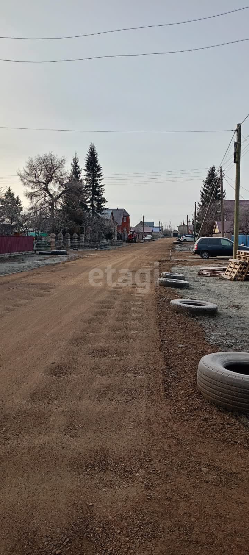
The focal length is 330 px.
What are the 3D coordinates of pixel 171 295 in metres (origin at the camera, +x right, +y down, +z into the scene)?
(1.44, 0.54, 10.14)

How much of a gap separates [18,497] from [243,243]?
35.9 metres

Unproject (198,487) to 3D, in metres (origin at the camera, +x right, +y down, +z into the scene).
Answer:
(0.55, 1.56, 2.47)

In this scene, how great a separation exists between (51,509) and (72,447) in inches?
25.8

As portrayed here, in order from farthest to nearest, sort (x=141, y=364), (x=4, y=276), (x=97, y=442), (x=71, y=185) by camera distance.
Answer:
1. (x=71, y=185)
2. (x=4, y=276)
3. (x=141, y=364)
4. (x=97, y=442)

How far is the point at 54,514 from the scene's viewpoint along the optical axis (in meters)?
2.24

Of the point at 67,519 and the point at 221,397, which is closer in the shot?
the point at 67,519

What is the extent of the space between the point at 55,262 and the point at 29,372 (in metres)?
18.6

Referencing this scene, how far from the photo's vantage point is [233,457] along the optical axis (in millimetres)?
2826

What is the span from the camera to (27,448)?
2.92 metres

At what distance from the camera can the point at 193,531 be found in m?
2.10

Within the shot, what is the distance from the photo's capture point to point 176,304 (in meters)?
7.98

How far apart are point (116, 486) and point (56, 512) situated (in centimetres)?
46

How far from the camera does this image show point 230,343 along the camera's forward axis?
568cm

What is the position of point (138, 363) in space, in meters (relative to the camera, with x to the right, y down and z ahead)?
(0.20, 1.24, 4.84)

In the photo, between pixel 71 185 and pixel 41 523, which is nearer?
pixel 41 523

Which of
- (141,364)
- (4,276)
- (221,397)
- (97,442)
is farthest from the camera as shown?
(4,276)

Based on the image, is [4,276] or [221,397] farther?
[4,276]

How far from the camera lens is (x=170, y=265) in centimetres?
2066

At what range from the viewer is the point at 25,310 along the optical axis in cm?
806

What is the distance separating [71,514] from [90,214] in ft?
174

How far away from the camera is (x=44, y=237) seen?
132 feet

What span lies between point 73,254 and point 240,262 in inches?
795
